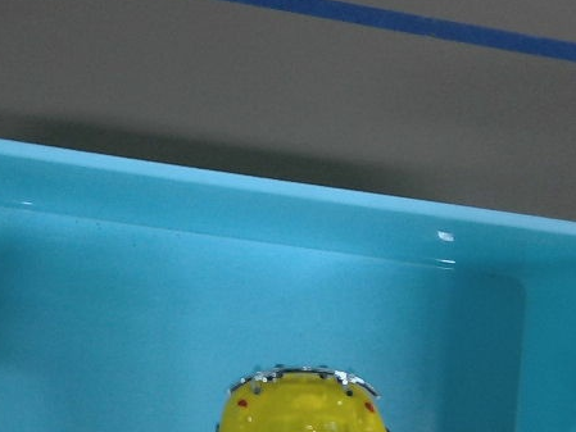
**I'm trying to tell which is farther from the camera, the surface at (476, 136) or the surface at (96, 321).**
The surface at (476, 136) is deeper.

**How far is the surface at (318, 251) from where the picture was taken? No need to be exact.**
Its depth is about 261 mm.

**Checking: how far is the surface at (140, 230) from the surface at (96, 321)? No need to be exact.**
It's about 42 mm.

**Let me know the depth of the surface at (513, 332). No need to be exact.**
Somewhere near 273 mm.

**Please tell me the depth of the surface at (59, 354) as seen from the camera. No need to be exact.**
The surface at (59, 354) sits about 238 mm away.

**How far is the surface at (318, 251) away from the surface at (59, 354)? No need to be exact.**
Roughly 118 mm in a straight line.

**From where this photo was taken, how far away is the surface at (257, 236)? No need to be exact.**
It's 248 mm away.

